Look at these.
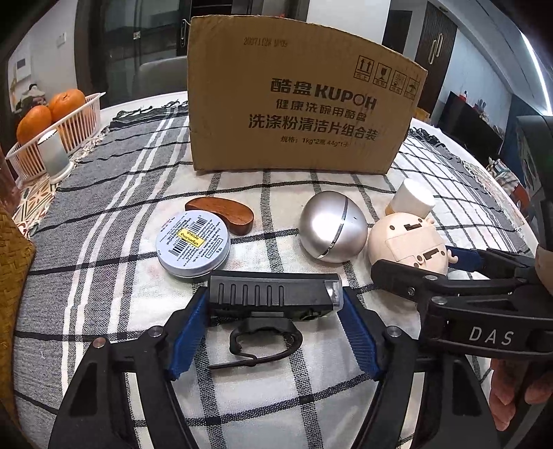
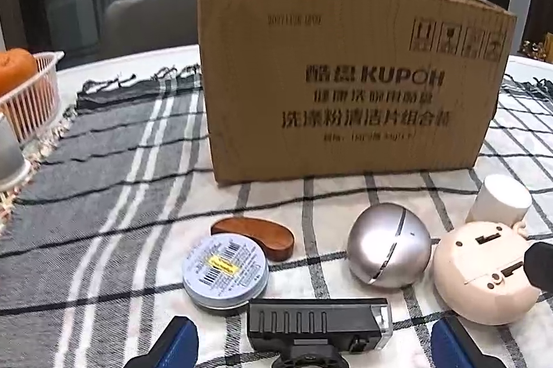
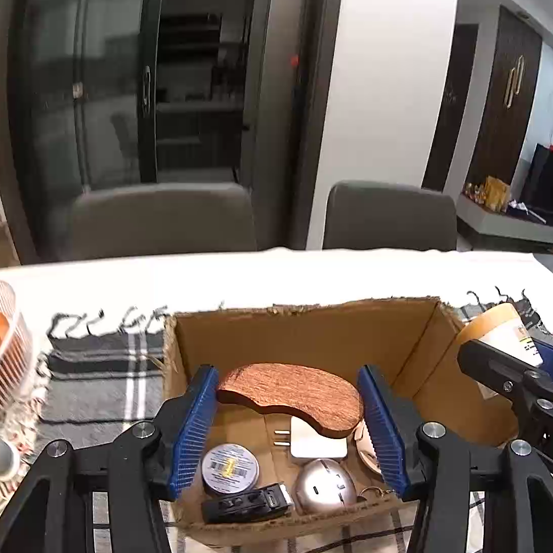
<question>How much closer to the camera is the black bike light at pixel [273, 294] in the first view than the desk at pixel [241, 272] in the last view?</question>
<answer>41.5cm.</answer>
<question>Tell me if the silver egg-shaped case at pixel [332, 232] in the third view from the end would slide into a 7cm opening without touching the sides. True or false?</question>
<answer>True.</answer>
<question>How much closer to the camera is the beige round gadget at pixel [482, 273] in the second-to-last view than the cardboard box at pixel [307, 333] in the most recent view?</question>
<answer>6.5cm.</answer>
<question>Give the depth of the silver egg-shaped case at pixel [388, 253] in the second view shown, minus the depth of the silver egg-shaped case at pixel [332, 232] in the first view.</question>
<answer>6.4cm.</answer>
